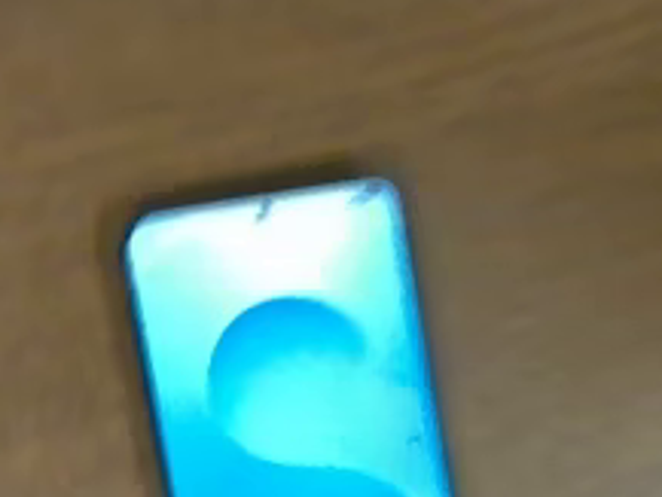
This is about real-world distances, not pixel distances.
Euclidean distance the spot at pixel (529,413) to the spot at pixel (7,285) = 15.2 centimetres
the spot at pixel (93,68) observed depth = 28.3 centimetres
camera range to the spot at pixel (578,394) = 29.8 centimetres
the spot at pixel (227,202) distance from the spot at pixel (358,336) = 5.2 centimetres
